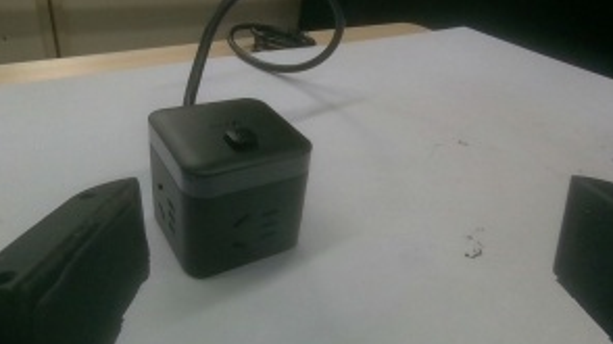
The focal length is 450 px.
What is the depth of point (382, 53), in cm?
51.2
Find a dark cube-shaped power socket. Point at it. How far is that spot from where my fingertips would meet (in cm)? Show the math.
Where the fingertips would meet: pixel (345, 197), depth ~ 11.4 cm
Dark cube-shaped power socket: pixel (230, 186), depth ~ 18.2 cm
Ahead = object depth - fingertip depth = 18.2 - 11.4 = 6.8 cm
Right of the fingertips ~ -4.0 cm
Down from the fingertips ~ 0.0 cm
Distance = sqrt(ahead**2 + right**2 + down**2) = sqrt(6.8**2 + (-4.0)**2 + 0.0**2) = 7.9 cm
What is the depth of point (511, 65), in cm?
53.9
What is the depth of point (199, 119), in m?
0.206
